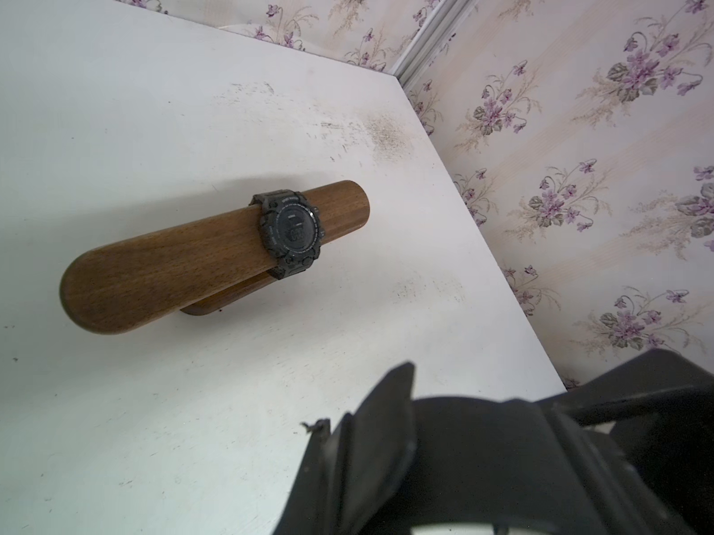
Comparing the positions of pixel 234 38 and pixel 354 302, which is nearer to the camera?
pixel 354 302

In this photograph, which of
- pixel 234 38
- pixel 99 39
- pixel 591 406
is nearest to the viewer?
pixel 591 406

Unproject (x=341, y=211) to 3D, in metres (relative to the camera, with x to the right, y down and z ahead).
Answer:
(-0.016, -0.052, 0.293)

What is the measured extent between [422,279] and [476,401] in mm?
386

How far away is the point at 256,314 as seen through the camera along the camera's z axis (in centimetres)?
29.0

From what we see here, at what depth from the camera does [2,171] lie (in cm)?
21.9

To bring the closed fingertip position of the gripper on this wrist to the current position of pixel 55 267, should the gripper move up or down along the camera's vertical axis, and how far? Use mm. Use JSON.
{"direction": "up", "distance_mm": 49}

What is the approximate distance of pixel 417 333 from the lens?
0.41m

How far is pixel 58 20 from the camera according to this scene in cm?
29.0

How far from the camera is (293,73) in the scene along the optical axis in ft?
1.55

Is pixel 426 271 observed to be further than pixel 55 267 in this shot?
Yes

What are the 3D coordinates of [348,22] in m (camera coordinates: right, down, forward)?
(-0.017, -0.430, 0.557)

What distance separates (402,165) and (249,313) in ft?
1.27

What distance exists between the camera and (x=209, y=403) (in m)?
0.24

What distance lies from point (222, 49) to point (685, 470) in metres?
0.55

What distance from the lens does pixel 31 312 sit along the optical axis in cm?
20.0

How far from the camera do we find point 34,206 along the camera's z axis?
0.730 feet

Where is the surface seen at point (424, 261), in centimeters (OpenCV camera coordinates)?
(10.4, -0.9, 47.4)

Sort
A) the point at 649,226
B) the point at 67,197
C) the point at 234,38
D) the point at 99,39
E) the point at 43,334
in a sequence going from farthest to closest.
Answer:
the point at 649,226, the point at 234,38, the point at 99,39, the point at 67,197, the point at 43,334

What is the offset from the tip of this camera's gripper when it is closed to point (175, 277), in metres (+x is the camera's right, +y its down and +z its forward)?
(-0.112, -0.043, 0.091)

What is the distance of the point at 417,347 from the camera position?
1.296 ft

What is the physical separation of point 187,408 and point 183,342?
0.05 meters

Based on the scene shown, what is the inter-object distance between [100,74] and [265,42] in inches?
10.20

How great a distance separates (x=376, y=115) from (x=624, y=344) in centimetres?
58.7

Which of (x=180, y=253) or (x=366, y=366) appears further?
(x=366, y=366)

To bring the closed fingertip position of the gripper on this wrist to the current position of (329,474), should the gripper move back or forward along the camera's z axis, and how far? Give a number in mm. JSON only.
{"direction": "back", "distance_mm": 25}

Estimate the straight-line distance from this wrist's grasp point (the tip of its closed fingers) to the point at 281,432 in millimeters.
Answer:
200
